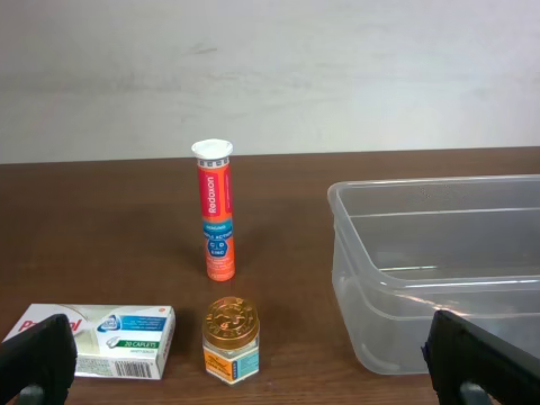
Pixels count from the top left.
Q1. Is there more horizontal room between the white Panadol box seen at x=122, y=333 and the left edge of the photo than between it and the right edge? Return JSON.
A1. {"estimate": "no"}

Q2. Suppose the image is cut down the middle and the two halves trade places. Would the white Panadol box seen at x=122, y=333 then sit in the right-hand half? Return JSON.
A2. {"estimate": "yes"}

